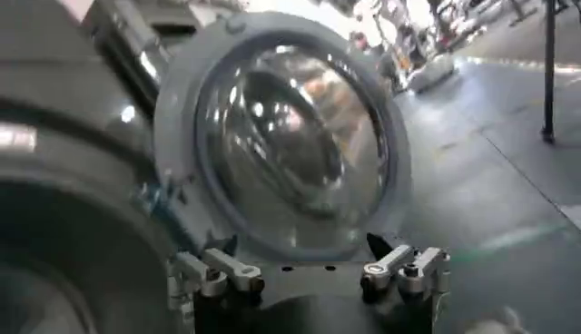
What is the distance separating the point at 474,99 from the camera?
2280mm

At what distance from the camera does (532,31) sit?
9.763 ft

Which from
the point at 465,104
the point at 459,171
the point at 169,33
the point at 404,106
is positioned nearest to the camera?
the point at 169,33

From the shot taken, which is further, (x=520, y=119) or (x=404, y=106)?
(x=404, y=106)

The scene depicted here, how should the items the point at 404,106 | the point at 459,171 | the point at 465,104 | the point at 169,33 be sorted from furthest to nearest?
the point at 404,106 → the point at 465,104 → the point at 459,171 → the point at 169,33

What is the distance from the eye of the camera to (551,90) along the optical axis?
1.07 metres

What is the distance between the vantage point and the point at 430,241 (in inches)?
40.56

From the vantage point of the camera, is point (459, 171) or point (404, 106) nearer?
point (459, 171)

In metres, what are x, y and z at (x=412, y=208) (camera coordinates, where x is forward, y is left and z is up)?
(1.346, -0.545, -0.168)

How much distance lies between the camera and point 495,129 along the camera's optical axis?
1.55 m

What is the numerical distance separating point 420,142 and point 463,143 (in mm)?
534

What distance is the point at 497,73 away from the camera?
2.56m

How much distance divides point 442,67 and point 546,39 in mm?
2851

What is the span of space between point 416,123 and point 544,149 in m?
1.78

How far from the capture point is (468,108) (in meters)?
2.17

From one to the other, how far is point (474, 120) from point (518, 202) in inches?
43.73

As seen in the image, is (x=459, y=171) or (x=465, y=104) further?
(x=465, y=104)

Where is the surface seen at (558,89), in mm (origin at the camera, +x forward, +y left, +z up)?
(1490, -1337, 408)

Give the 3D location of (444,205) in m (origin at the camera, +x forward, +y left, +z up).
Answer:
(1.189, -0.609, -0.138)

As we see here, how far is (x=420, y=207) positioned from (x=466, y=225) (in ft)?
1.01

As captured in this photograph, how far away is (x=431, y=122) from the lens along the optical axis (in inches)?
98.08

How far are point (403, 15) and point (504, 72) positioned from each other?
5.201ft

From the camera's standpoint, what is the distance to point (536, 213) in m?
0.84
